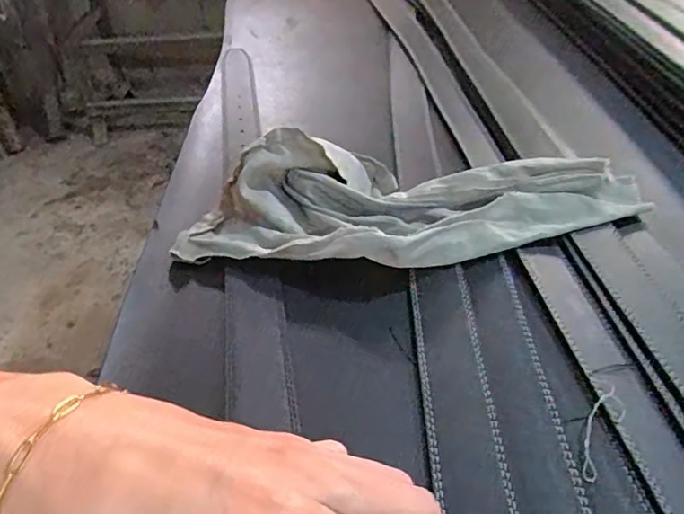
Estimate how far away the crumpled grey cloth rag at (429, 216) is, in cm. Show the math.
Edge pixels: (220, 198), (653, 207)
Actual size ≈ 28.0 cm
Apparent size = √((653 − 220)² + (207 − 198)²) = 433 px
Focal length ≈ 560 px
Depth = focal length × actual size / apparent size = 560 × 28.0 / 433 = 36.2 cm
